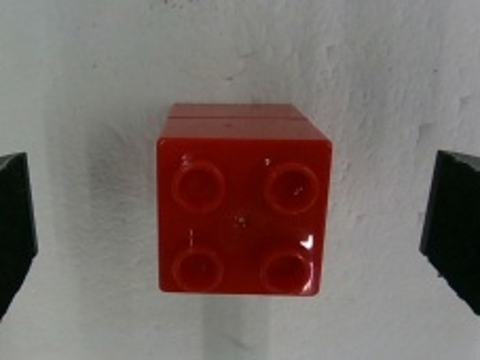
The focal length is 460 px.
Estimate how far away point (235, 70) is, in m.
0.12
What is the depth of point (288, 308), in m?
0.14
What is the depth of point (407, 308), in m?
0.14
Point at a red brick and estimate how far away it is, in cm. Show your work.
Position in the image: (244, 212)
Edge pixels: (157, 200), (326, 200)
Apparent span = 326 - 157 = 169 px
True span ≈ 3.1 cm
Distance from the camera = focal length * true span / apparent span = 460 * 3.1 / 169 = 8.4 cm
